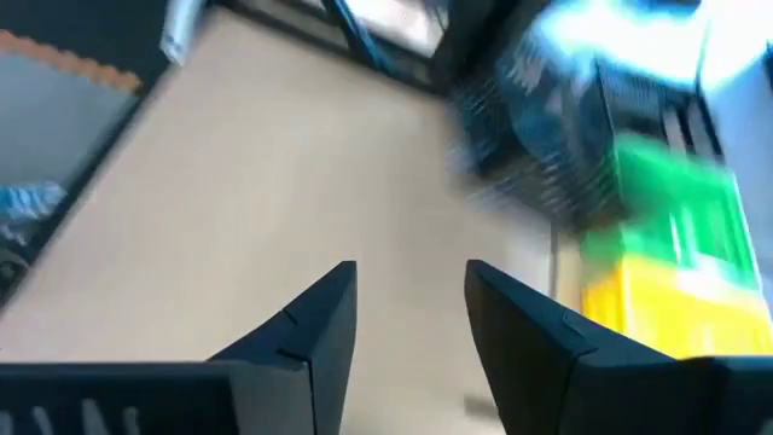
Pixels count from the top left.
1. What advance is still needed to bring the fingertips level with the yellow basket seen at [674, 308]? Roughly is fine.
Roughly 8 inches.
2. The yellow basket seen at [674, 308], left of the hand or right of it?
Right.
